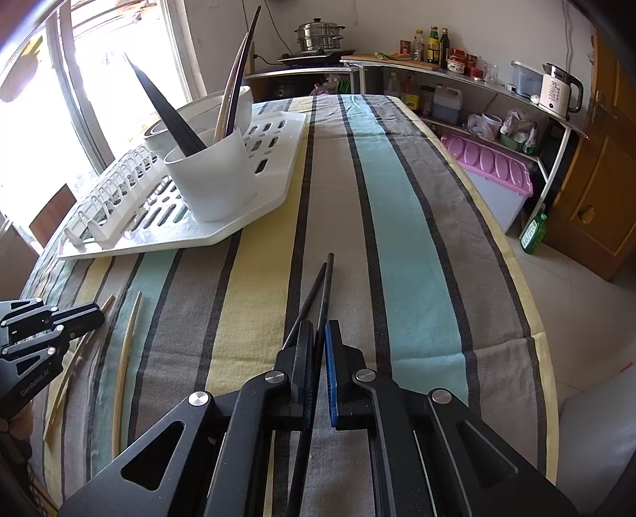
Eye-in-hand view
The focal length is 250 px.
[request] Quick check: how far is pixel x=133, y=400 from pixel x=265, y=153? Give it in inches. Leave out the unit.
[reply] 10.9
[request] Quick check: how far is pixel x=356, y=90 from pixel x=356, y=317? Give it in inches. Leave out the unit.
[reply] 47.7
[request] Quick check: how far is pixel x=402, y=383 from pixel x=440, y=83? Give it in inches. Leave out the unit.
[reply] 59.2
